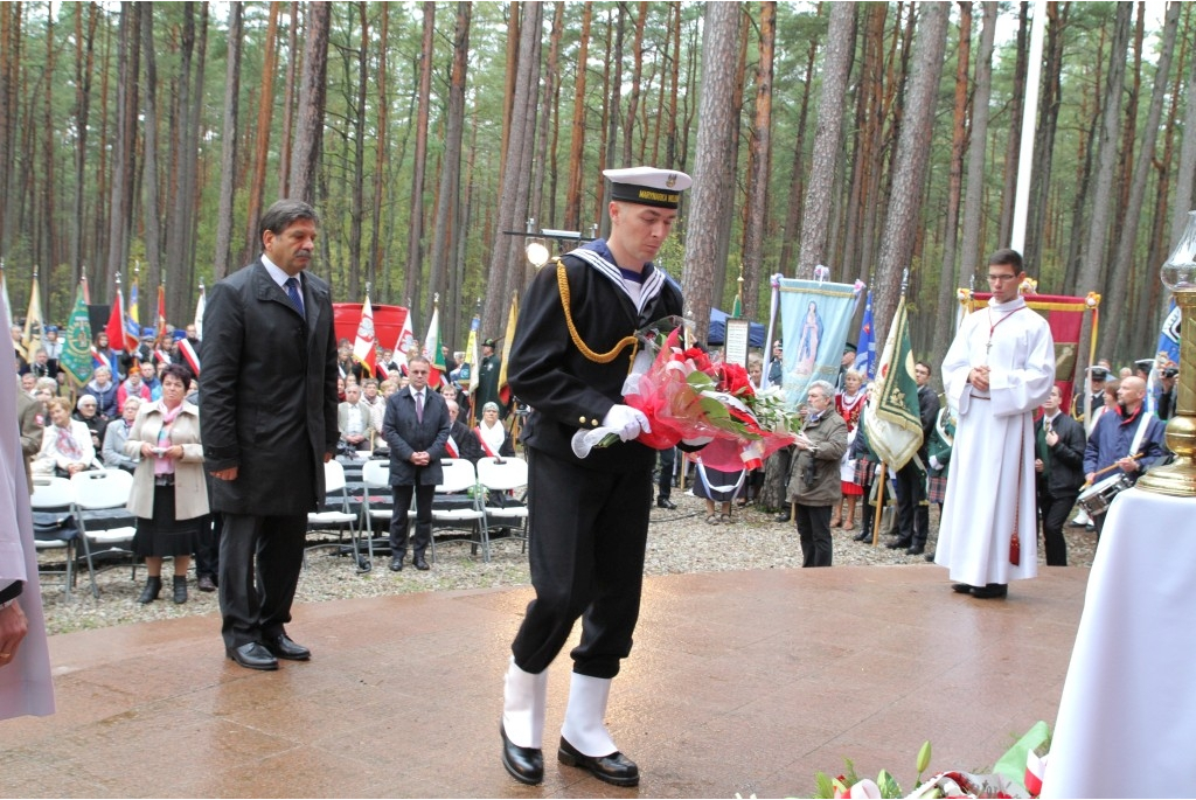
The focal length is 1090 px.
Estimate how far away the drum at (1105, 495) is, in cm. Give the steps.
Edge pixels: (1125, 473), (1086, 513)
True size ≈ 37.3 cm
Size in the image = √((1125 − 1086)² + (513 − 473)²) = 56 px
Distance from the camera = focal length × true size ÷ size in the image = 1090 × 37.3 ÷ 56 = 726.0 cm
